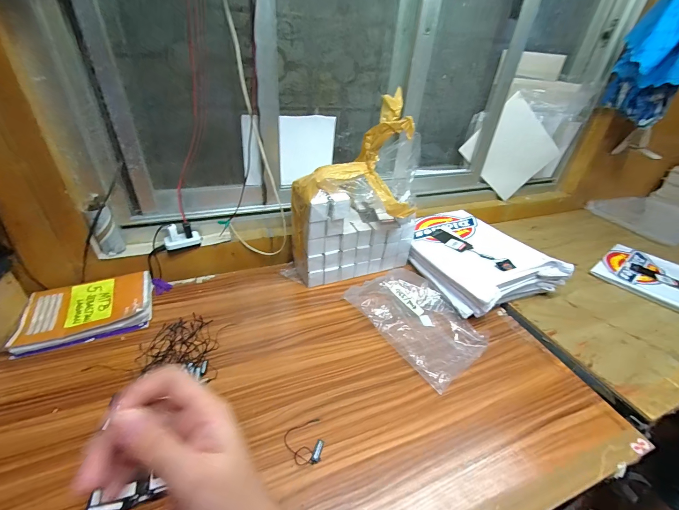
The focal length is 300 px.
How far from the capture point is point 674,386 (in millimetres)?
541

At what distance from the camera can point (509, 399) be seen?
50.8 centimetres

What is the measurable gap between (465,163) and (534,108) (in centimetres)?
25.4

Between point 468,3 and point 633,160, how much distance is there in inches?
46.58

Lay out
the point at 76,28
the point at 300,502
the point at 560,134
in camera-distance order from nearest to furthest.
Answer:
the point at 300,502, the point at 76,28, the point at 560,134

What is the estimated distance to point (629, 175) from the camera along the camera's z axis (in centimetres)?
142.3

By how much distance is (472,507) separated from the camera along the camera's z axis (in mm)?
384

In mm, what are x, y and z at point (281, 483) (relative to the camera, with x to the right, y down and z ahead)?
(-75, 292, 389)

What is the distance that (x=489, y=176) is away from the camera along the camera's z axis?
3.337ft

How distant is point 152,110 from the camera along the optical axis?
2.176ft

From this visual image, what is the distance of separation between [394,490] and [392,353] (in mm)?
216

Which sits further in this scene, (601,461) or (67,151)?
(67,151)

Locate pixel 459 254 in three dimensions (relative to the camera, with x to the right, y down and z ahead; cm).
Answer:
(29.4, -0.2, 74.4)

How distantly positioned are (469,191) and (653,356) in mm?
627

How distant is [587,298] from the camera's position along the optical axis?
73.5 cm

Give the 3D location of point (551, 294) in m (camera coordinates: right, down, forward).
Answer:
(0.519, 0.096, 0.742)

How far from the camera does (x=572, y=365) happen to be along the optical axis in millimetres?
583

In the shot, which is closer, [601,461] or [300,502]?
[300,502]

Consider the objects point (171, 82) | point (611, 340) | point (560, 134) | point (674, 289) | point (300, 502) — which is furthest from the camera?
point (560, 134)

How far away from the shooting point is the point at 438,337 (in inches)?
23.93

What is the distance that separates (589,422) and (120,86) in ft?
3.295

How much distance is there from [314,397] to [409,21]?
32.43 inches

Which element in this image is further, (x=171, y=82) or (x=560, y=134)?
(x=560, y=134)
